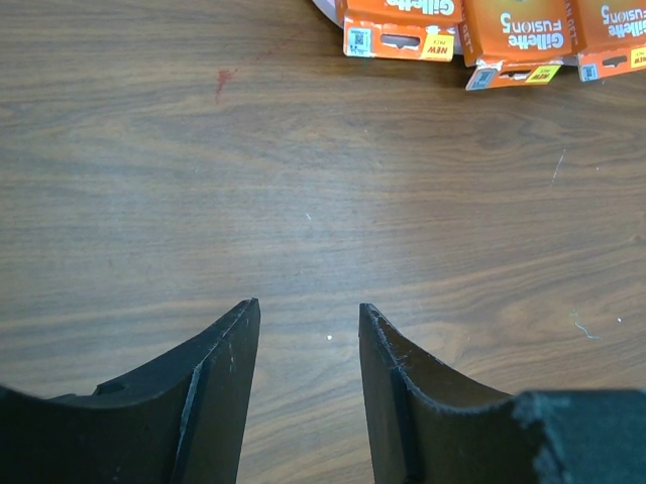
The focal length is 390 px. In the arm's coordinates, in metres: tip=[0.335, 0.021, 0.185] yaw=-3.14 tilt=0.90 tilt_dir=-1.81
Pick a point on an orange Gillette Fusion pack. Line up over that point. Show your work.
Orange Gillette Fusion pack: at (517, 44)
Going straight down, the gripper lands at: (251, 281)
Offset right in the picture ≈ 0.213 m
Offset up in the picture ≈ 0.202 m
Picture right, in the arm's axes = (cos(yaw), sin(yaw)) = (cos(-3.14), sin(-3.14)) = (-1.000, -0.002)
Picture up, in the arm's axes = (-sin(yaw), cos(yaw)) = (0.002, -1.000)
Move = offset right × picture right + offset up × picture up = 0.213 × (-1.000, -0.002) + 0.202 × (0.002, -1.000) = (-0.213, -0.202) m
Goal = tip + move = (0.335, 0.021) + (-0.213, -0.202) = (0.122, -0.181) m
Length of the move = √((-0.213)² + (-0.202)²) = 0.294 m
Lined up before moving (within 0.02 m)? 0.294 ≥ 0.02, so no
